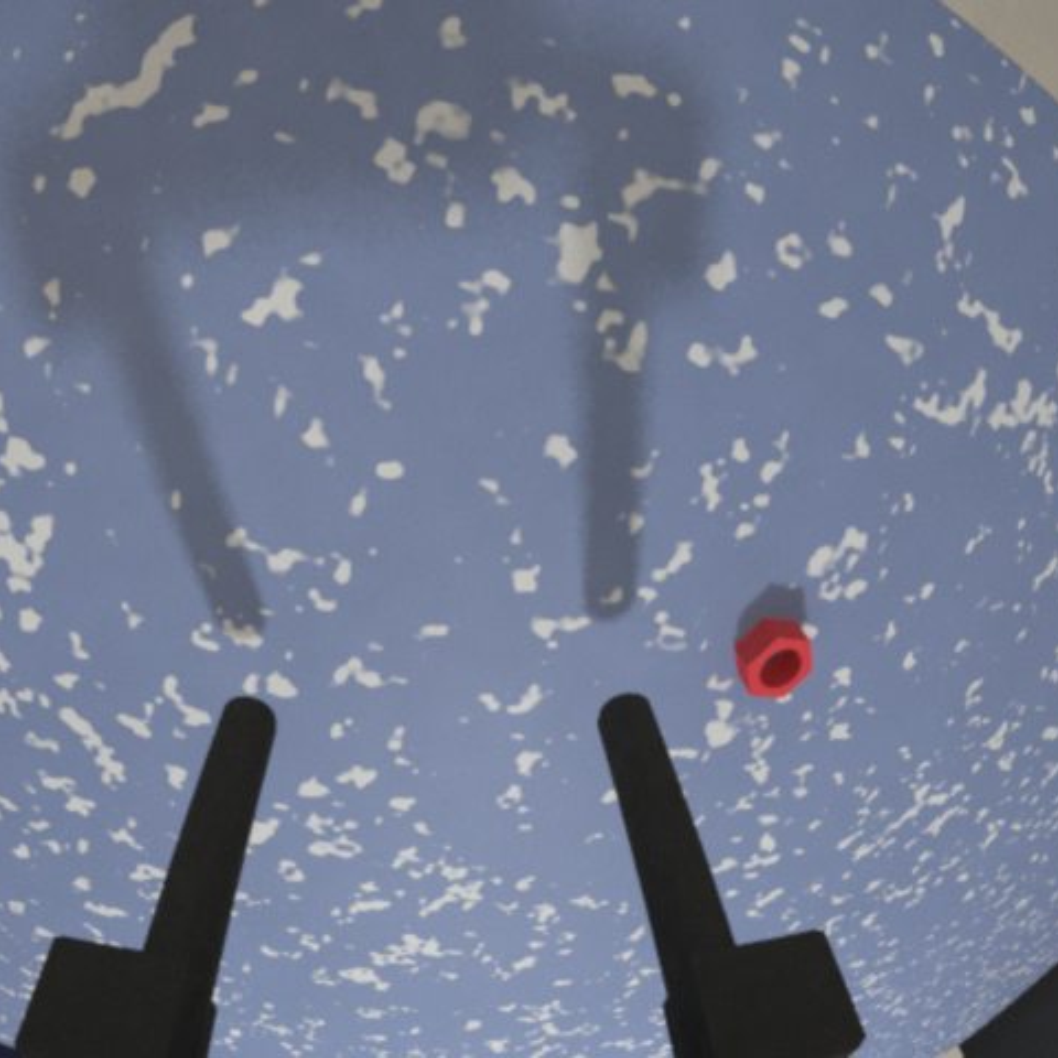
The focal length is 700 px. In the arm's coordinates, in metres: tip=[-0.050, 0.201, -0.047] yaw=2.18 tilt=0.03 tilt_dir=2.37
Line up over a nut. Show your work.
Nut: pixel (779, 668)
Spot straight below the gripper: (434, 672)
Error right in the image ≈ 0.080 m
Error up in the image ≈ -0.002 m
Image right, in the arm's axes = (cos(yaw), sin(yaw)) = (cos(2.18), sin(2.18)) = (-0.572, 0.820)
Image up, in the arm's axes = (-sin(yaw), cos(yaw)) = (-0.820, -0.572)
Move = error right · image right + error up · image up = 0.080 · (-0.572, 0.820) + (-0.002) · (-0.820, -0.572) = (-0.044, 0.067) m
New position = tip + move = (-0.050, 0.201) + (-0.044, 0.067) = (-0.094, 0.268) m
Distance to move = √((-0.044)² + 0.067²) = 0.080 m
Lined up already (within 0.02 m)? 0.080 ≥ 0.02, so no
